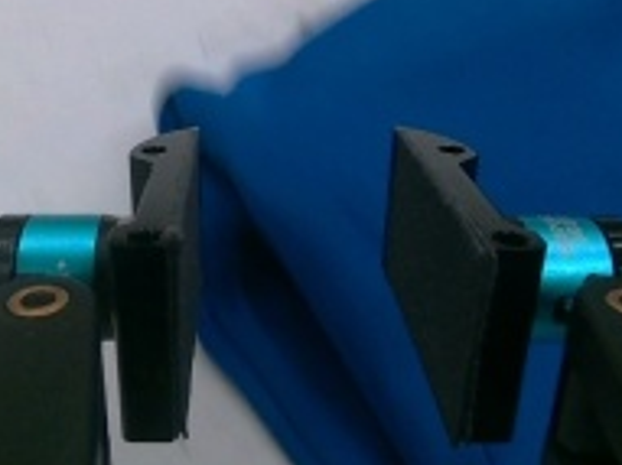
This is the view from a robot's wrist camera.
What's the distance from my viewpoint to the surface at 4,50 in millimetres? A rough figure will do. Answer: 182
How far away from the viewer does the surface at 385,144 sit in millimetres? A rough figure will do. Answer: 182
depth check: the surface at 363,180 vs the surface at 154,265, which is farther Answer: surface at 363,180
